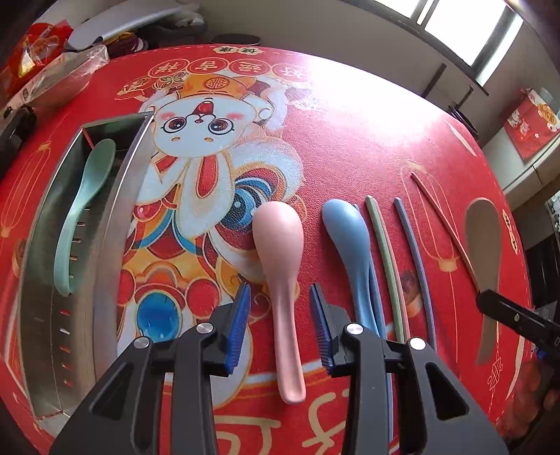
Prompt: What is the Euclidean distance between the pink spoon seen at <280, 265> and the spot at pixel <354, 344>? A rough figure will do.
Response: 7 cm

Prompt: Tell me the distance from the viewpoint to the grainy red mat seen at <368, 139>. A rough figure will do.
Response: 24 cm

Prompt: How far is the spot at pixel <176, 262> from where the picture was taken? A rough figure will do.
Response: 14 cm

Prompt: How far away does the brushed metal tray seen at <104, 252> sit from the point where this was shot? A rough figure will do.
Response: 10 cm

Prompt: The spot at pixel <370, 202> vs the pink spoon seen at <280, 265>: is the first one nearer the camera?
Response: no

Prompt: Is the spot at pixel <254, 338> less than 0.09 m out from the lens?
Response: no

